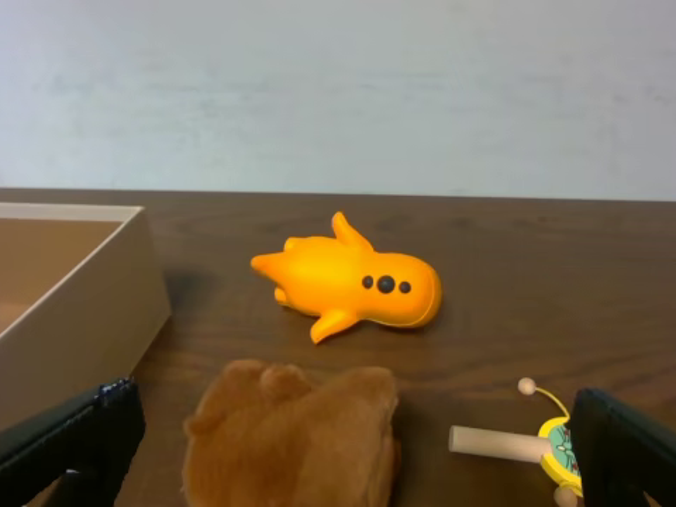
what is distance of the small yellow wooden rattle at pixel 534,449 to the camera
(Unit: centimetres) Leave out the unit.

26.2

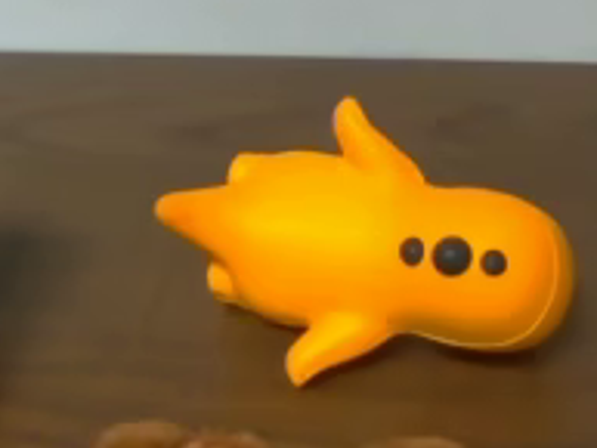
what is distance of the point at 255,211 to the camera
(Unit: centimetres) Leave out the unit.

36.8

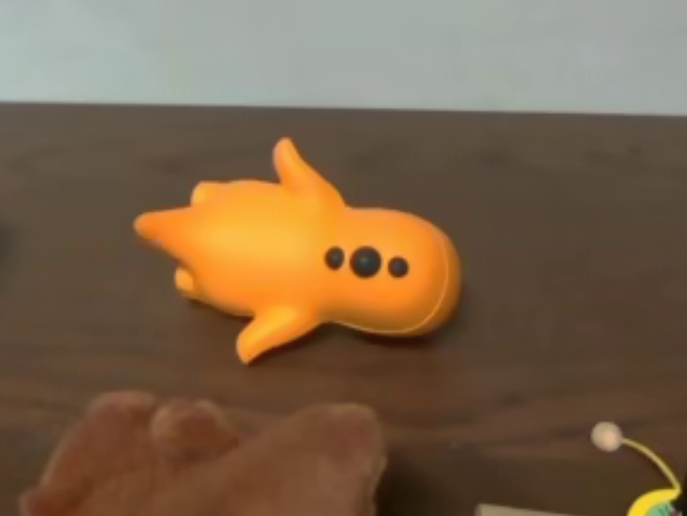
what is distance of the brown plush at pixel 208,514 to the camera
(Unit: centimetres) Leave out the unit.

21.1

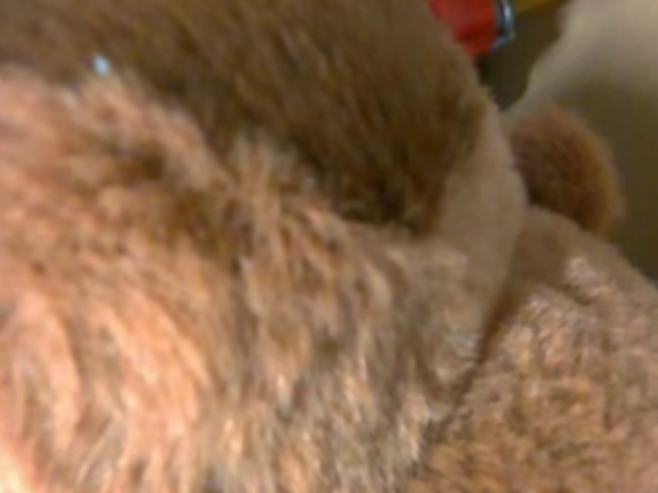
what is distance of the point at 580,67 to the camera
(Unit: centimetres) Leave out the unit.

16.5

